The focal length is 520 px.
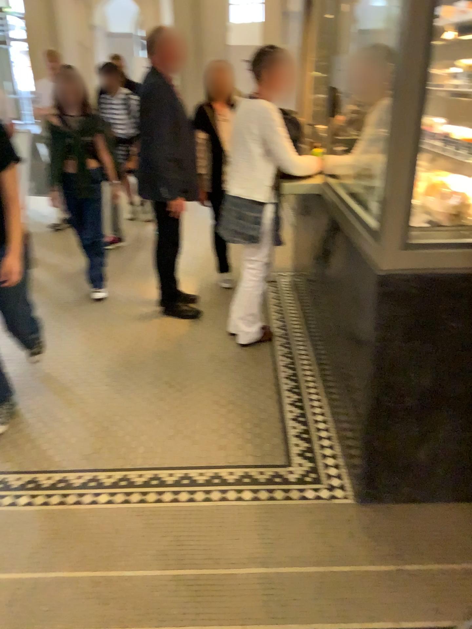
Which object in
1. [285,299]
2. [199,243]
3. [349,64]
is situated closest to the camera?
[349,64]

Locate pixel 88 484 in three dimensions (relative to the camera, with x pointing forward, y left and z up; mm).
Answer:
(2123, 604, -698)

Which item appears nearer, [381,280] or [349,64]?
[381,280]

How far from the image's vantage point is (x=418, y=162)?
1960 millimetres

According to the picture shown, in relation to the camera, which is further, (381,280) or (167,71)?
(167,71)

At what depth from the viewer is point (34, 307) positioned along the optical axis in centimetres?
278

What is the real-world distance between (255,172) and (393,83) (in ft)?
4.35

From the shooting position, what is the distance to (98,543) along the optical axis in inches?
72.8

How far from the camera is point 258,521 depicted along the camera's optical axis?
1.93 m

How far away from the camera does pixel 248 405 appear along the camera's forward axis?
8.58 feet

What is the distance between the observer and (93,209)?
3.92m

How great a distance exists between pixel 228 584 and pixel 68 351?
1887 millimetres

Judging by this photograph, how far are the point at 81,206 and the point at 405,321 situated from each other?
2.91 metres

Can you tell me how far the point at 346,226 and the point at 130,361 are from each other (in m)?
1.62

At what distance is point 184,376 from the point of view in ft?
9.47

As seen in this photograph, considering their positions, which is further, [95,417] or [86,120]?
[86,120]

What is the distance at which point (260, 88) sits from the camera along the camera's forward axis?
2.61 metres

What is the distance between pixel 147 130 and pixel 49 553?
233cm

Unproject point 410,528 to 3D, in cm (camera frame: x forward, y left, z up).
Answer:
(189, -63, -78)

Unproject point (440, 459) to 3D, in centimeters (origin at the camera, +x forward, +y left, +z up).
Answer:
(193, -75, -54)

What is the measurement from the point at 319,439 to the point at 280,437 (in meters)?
0.18

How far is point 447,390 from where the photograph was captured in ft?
5.95

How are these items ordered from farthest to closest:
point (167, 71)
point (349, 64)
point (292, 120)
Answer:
point (167, 71) > point (292, 120) > point (349, 64)
